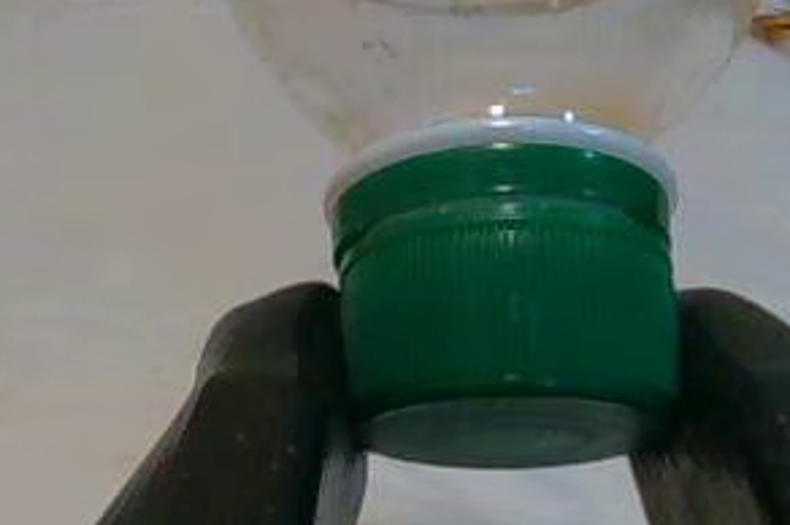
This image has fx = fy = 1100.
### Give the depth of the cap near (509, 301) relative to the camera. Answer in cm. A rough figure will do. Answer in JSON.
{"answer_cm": 8}

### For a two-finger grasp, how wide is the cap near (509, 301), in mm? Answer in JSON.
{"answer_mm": 27}

